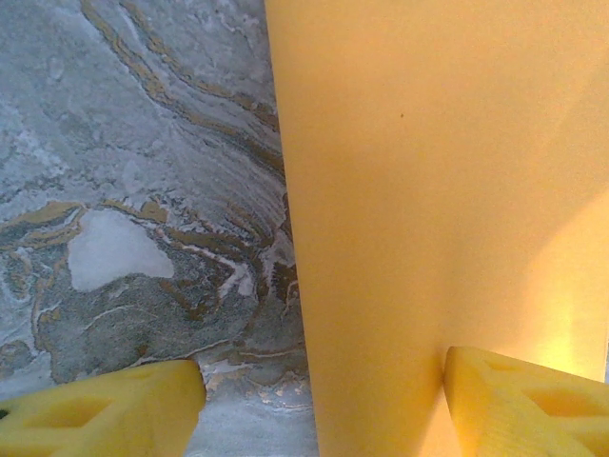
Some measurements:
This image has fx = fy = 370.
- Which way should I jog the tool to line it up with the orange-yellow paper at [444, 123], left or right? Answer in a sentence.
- Relative to the end effector, the orange-yellow paper at [444, 123] falls on the right.
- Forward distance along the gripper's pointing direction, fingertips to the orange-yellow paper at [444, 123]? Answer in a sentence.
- Ignoring sideways offset, the orange-yellow paper at [444, 123] is ahead of the fingertips along the tool axis by 0.7 in.
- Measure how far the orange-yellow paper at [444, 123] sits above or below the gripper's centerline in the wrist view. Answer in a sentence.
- Relative to where the jaws point in the wrist view, the orange-yellow paper at [444, 123] is 2.2 in up.
